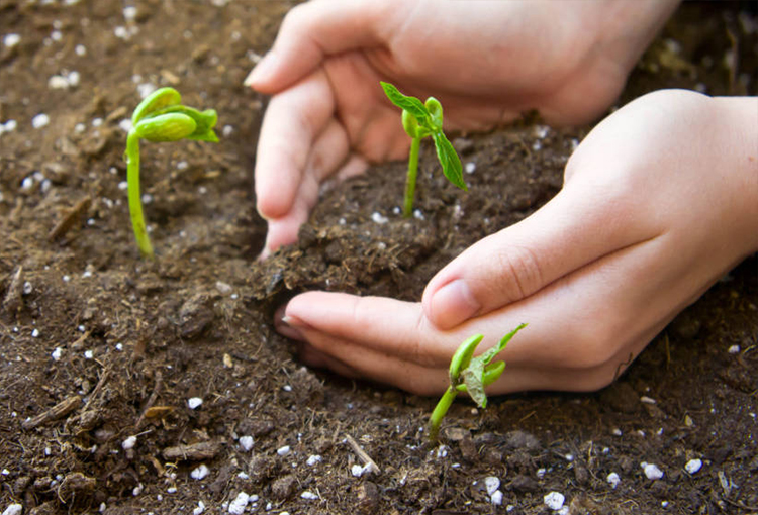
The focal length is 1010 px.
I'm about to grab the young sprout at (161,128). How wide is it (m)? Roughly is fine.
0.03
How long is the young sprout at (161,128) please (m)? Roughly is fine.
0.05
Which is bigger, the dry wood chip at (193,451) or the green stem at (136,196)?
green stem
